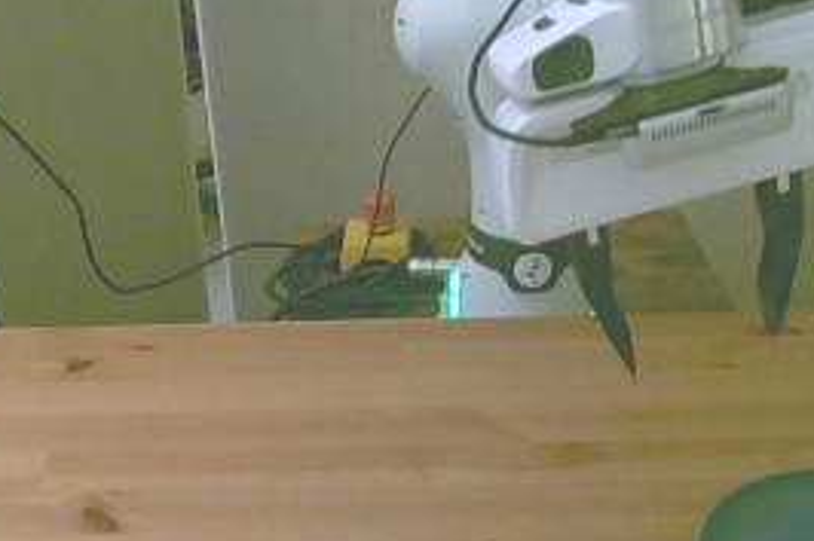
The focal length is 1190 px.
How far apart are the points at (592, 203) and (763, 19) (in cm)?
12.8
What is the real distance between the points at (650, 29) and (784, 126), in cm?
10.5
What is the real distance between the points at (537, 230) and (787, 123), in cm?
14.3
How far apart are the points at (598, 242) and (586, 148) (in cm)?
5.6
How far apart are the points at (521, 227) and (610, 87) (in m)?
0.087
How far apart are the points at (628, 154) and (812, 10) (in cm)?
11.9
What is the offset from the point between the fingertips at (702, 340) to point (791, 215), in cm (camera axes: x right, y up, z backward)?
3.7, 6.8, 4.3
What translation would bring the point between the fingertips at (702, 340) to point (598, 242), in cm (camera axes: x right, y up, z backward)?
-7.1, 5.2, 4.4
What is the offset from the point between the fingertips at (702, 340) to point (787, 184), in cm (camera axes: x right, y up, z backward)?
3.2, 8.3, 5.1
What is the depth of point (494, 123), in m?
0.652
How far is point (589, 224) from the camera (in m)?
0.661
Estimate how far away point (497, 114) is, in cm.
65.0
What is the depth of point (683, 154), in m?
0.640
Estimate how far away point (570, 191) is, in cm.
64.4
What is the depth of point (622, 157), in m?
0.638
